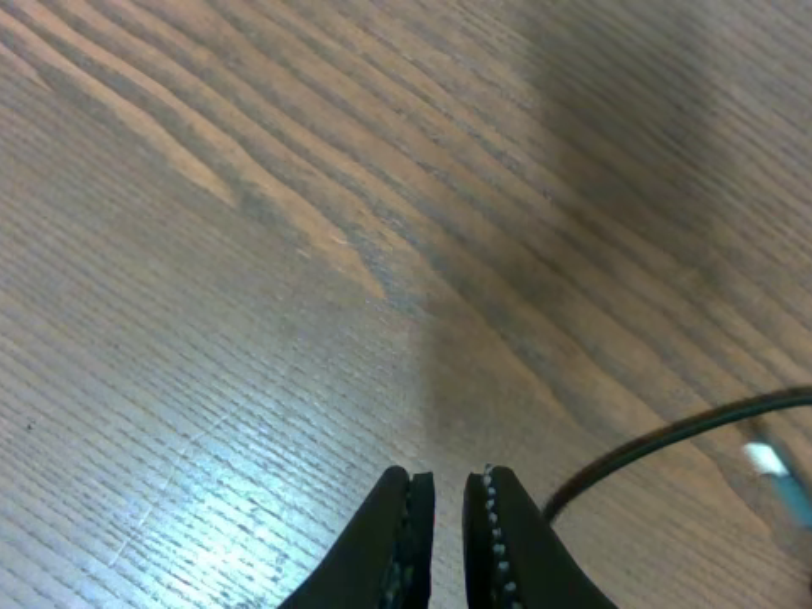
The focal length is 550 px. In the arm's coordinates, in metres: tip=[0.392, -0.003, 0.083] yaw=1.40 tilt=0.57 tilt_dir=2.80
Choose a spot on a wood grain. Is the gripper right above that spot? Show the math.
Wood grain: pixel (332, 239)
Going straight down, the gripper lands at: (417, 432)
Error right in the picture ~ -0.031 m
Error up in the picture ~ 0.066 m
Picture right, in the arm's axes = (cos(yaw), sin(yaw)) = (cos(1.40), sin(1.40)) = (0.170, 0.985)
Picture up, in the arm's axes = (-sin(yaw), cos(yaw)) = (-0.985, 0.170)
Move = error right * picture right + error up * picture up = -0.031 * (0.170, 0.985) + 0.066 * (-0.985, 0.170) = (-0.070, -0.019) m
Goal = tip + move = (0.392, -0.003) + (-0.070, -0.019) = (0.322, -0.022) m
Length of the move = sqrt((-0.070)**2 + (-0.019)**2) = 0.073 m
Lined up (within 0.02 m)? 0.073 >= 0.02, so no
